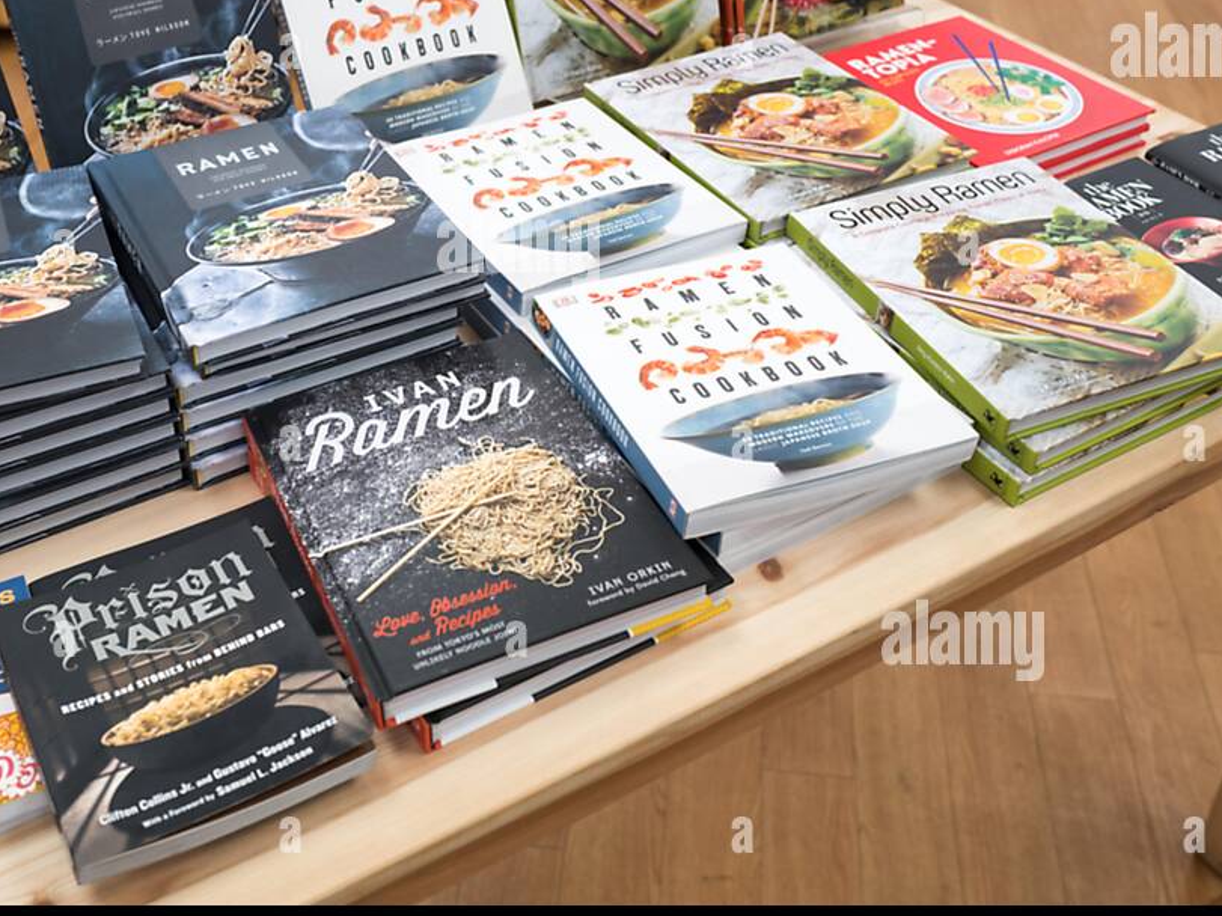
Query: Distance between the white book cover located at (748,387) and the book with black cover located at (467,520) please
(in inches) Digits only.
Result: 7.6
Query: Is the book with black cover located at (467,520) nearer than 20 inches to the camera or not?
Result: no
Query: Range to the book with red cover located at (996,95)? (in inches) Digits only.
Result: 57.4
